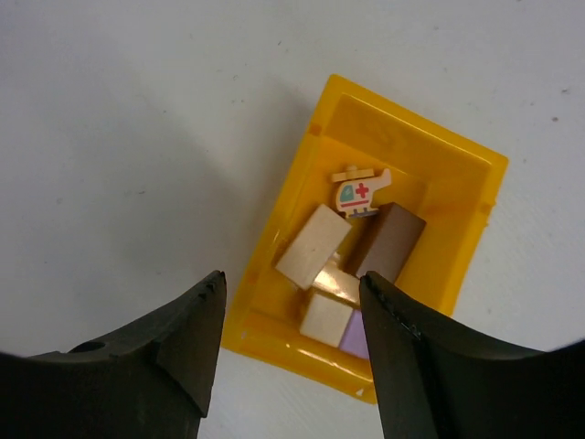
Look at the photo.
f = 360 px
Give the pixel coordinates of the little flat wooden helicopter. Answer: x=361, y=191
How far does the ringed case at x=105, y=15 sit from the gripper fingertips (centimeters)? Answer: No ringed case in this image
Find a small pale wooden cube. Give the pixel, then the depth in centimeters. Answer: x=325, y=319, 24.0cm
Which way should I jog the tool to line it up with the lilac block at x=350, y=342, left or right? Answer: Right
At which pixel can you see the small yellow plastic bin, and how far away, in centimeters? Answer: x=413, y=139, 22.4cm
